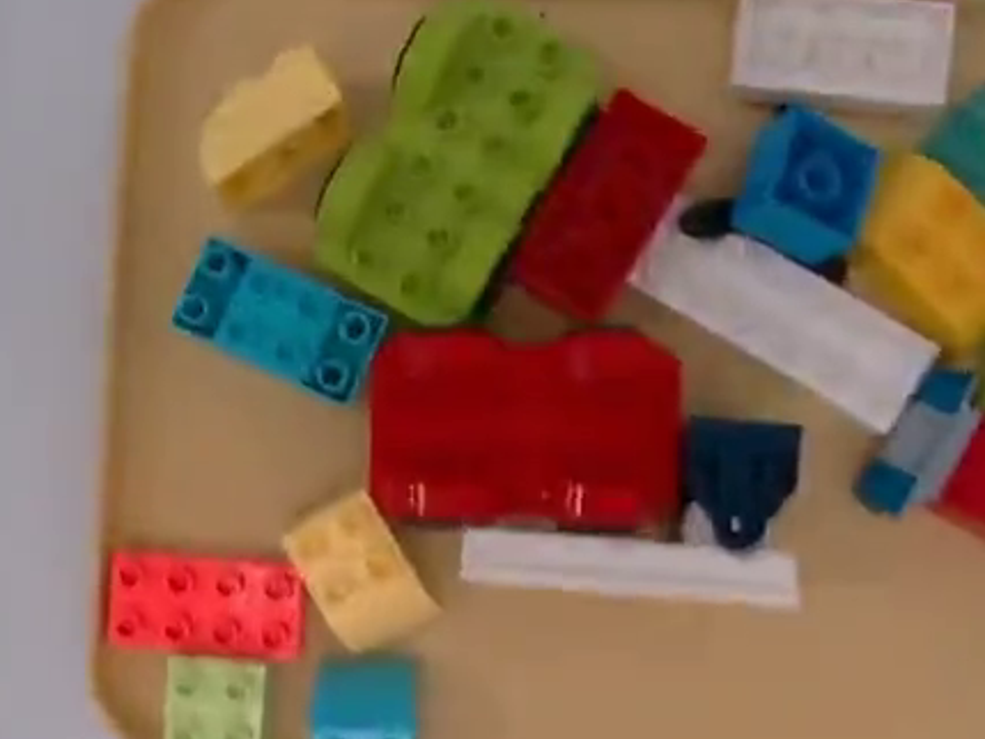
How wide is the blue block at (x=807, y=182) from the gripper's point of view?
Answer:
The blue block at (x=807, y=182): about 3.8 cm.
Please check if the pale yellow block at (x=272, y=125)'s width goes beyond 8 cm.
Answer:
No.
Is the breadth of the light orange block at (x=359, y=570) smaller than 4.5 cm?
Answer:
Yes.
What is the Euclidean distance between the deep yellow block at (x=944, y=251) and the studded red block at (x=205, y=604)?
Answer:
About 25.6 cm apart.
